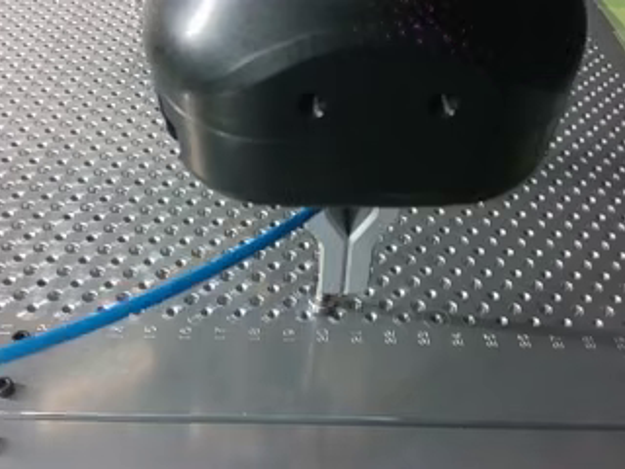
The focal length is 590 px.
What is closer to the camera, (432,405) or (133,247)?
(432,405)

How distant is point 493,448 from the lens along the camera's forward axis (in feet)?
0.99

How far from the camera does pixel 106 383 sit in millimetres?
310

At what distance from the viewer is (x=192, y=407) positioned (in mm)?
305

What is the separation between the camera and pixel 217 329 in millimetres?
343

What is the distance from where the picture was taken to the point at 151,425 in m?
0.30

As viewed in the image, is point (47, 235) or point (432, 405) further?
point (47, 235)

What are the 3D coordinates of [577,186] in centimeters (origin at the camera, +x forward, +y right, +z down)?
(47.0, 20.6, -3.7)

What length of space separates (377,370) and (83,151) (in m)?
0.28

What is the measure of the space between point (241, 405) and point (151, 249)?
0.13 meters

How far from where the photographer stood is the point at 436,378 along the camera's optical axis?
0.33 meters

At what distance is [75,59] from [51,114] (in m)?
0.09

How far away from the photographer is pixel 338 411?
31.0 cm

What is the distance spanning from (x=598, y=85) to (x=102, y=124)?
1.531 feet

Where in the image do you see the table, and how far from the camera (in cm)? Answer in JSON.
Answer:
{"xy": [487, 378], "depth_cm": 33.3}

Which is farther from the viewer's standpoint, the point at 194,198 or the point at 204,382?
the point at 194,198

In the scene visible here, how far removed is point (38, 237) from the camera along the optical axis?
38.5 cm

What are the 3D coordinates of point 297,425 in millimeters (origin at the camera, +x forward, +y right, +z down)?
(302, -8, 98)
